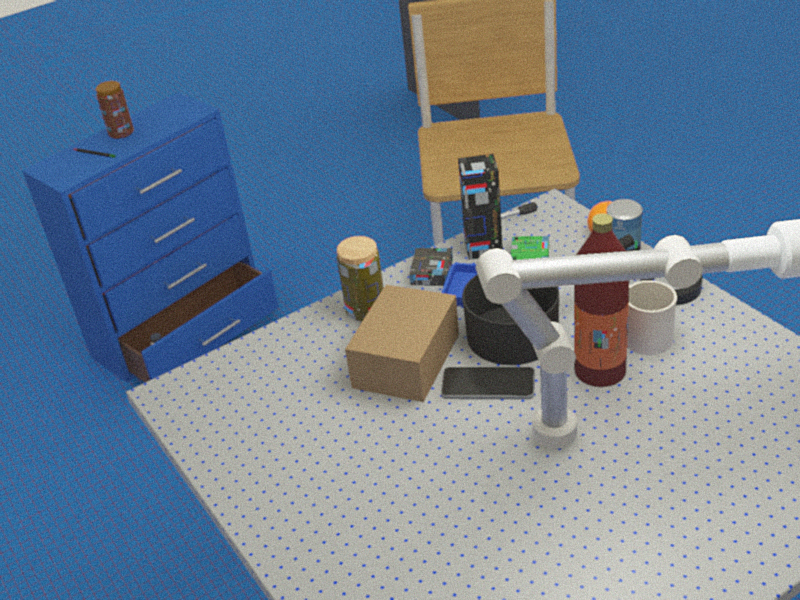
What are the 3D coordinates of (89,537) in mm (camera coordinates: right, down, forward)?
(-789, 604, 2719)

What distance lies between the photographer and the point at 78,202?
2814 millimetres

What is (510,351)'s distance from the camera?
1.85 meters

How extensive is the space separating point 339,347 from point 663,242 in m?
0.65

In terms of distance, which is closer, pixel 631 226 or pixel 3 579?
pixel 631 226

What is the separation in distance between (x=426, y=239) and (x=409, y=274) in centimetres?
156.2

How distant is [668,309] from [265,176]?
8.212ft

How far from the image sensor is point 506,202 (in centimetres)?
374.5

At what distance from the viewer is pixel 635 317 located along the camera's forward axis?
5.954ft

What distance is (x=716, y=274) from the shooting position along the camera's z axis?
3.30 meters

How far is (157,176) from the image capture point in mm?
2972

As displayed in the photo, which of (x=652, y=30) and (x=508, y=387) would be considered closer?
(x=508, y=387)

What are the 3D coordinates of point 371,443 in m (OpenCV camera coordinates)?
(-0.047, 0.235, 1.751)

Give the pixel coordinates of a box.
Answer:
[430,266]

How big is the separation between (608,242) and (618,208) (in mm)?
369

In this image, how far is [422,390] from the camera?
179.9 cm

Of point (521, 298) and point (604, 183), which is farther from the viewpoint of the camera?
point (604, 183)

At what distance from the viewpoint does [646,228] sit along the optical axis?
353.5cm
